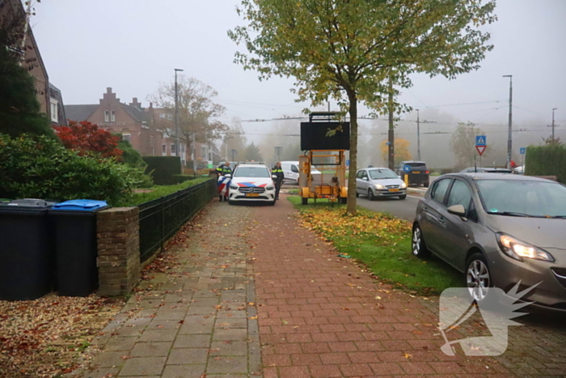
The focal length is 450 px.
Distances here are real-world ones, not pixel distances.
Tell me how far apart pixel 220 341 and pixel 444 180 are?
15.9 feet

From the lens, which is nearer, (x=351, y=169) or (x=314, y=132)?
(x=351, y=169)

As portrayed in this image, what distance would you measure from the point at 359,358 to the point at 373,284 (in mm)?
2514

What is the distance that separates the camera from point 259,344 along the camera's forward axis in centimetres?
409

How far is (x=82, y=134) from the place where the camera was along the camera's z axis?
2105 centimetres

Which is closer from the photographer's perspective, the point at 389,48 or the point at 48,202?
the point at 48,202

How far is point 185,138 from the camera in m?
62.0

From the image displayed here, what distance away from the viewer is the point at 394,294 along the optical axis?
19.0ft

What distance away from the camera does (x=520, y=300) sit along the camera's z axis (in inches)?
186

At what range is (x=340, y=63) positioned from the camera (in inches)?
469

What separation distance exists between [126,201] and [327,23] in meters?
7.46

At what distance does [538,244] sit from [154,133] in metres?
68.0

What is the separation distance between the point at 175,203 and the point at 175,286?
11.8 ft

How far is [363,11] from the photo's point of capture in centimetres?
1116

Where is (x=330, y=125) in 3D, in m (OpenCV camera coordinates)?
(1.75, -2.37, 16.83)

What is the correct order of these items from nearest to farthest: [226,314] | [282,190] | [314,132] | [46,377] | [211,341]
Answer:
[46,377], [211,341], [226,314], [314,132], [282,190]

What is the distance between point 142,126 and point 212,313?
227 ft

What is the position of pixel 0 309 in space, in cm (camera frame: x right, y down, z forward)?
(-300, 128, 482)

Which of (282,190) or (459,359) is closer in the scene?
(459,359)

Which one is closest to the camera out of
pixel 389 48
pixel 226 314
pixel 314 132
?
pixel 226 314

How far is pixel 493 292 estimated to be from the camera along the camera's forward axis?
16.4 feet

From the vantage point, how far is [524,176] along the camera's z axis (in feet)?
21.3

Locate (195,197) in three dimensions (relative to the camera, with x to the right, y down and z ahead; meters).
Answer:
(-2.58, 0.24, 13.35)
